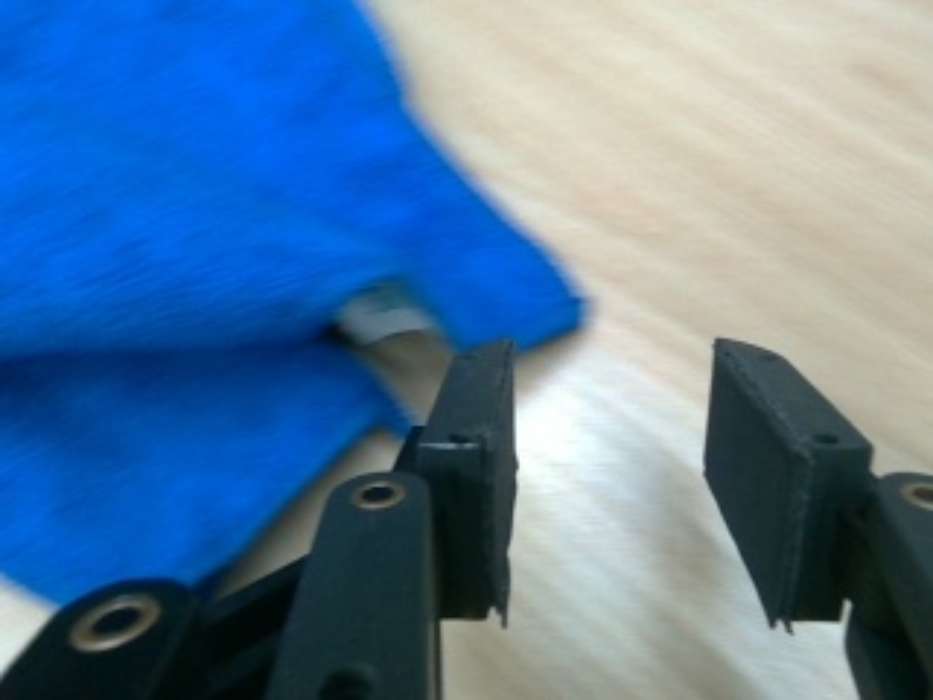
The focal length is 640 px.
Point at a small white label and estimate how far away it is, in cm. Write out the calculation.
Location: (380, 313)
Edge pixels: (340, 322), (413, 303)
Size in the image = sqrt((413 - 340)**2 + (322 - 303)**2) = 75 px
True size ~ 1.7 cm
Distance = focal length * true size / size in the image = 640 * 1.7 / 75 = 14.5 cm
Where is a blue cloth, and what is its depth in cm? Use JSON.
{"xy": [123, 121], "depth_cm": 17.3}
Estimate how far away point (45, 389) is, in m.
0.140
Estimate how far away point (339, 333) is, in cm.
14.6
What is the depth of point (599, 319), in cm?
15.1
